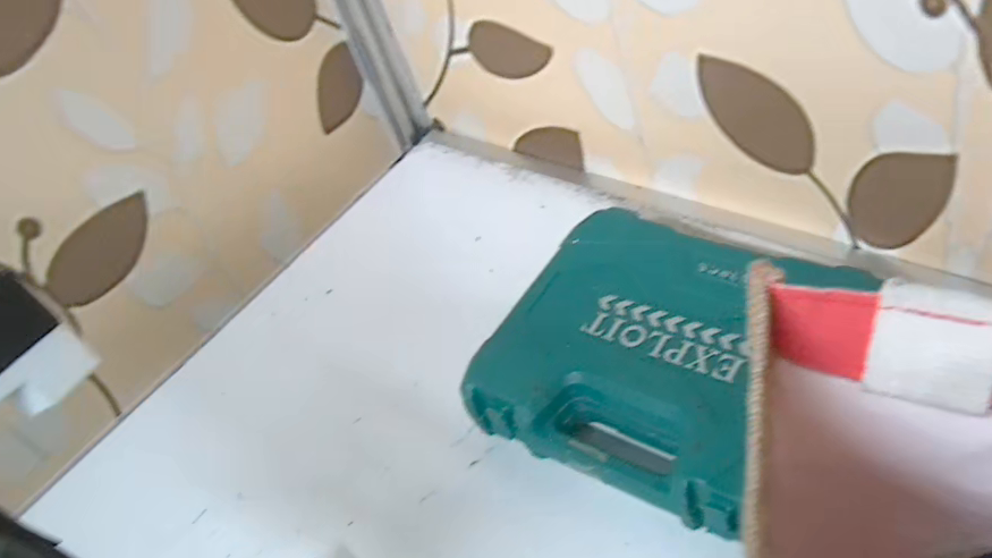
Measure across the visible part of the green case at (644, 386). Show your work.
Real size ≈ 18.6 cm
Edges: (602, 479), (712, 240)
Size in pixels = √((712 - 602)² + (479 - 240)²) = 263 px
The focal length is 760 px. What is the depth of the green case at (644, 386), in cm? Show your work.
Distance from the camera = focal length · real size / size in pixels = 760 · 18.6 / 263 = 53.7 cm
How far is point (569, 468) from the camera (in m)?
0.513
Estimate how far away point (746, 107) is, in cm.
58.7
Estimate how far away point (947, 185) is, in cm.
53.1
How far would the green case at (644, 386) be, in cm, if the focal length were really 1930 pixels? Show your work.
Distance from the camera = focal length · real size / size in pixels = 1930 · 18.6 / 263 = 136.5 cm
